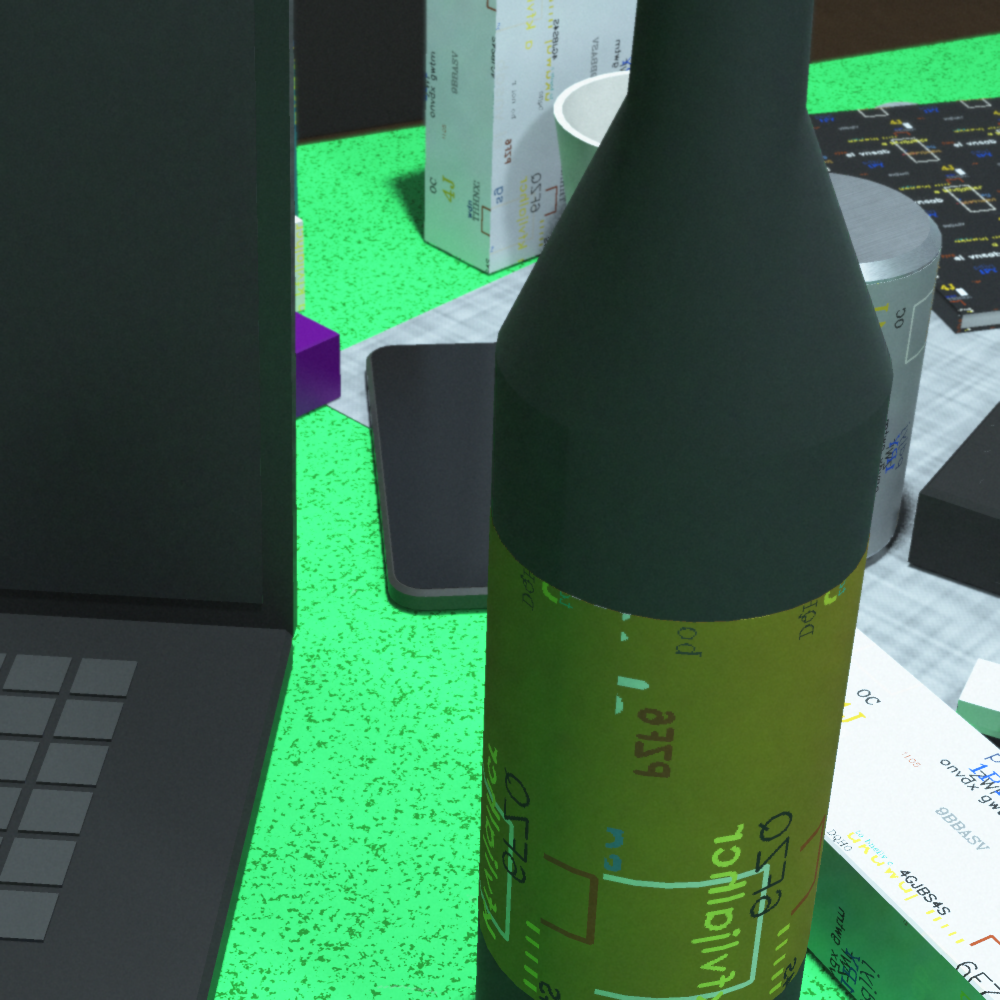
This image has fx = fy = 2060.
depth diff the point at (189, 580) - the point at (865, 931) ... 108 millimeters
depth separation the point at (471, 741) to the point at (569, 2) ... 210 millimeters
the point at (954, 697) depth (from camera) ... 608 millimeters
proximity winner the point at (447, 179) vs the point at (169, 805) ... The point at (169, 805)
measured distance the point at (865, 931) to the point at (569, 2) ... 426 millimeters
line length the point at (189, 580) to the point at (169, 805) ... 83 millimeters
